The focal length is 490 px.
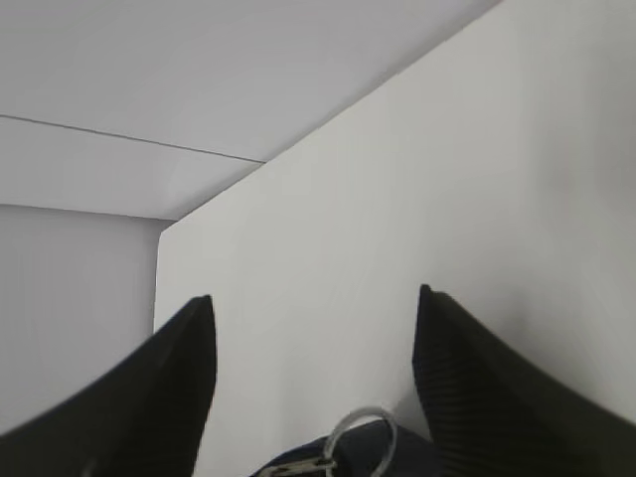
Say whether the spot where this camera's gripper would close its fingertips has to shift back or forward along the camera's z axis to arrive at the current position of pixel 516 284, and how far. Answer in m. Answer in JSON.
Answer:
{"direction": "forward", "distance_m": 0.086}

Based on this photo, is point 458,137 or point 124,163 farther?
point 124,163

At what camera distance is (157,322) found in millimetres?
739

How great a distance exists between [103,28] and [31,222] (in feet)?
1.58

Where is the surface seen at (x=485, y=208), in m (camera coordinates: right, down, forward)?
(0.075, -0.005, 0.222)

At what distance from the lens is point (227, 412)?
1.591ft

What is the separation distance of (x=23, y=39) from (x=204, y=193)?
30.0cm

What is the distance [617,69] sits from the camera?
0.569 ft

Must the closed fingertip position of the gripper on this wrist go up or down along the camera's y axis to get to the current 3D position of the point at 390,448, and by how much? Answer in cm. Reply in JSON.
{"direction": "down", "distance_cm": 7.2}

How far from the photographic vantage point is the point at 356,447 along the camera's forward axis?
21.3cm

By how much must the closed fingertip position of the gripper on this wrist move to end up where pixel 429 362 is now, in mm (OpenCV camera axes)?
(25, 6, -13)

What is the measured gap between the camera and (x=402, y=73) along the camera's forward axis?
0.28 meters

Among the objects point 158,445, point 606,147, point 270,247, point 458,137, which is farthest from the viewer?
point 270,247

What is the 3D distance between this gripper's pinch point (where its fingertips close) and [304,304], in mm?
244

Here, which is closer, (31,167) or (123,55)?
(123,55)

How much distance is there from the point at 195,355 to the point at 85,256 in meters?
0.66

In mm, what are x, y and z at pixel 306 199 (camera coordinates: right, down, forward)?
(-10, -16, 368)

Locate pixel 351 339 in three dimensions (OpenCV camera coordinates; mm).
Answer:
(20, 75, 308)

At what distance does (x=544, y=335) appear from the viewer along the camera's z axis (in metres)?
0.20

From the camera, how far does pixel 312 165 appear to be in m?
0.36

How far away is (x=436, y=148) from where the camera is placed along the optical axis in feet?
0.82

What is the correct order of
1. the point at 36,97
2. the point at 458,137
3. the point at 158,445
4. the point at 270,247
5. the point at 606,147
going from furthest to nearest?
the point at 270,247 → the point at 36,97 → the point at 458,137 → the point at 606,147 → the point at 158,445

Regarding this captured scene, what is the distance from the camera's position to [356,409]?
301 mm

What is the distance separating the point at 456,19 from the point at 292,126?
0.537ft

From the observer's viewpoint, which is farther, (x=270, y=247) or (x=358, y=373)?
(x=270, y=247)

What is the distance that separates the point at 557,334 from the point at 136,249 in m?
0.65

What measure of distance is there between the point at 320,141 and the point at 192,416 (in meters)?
0.27
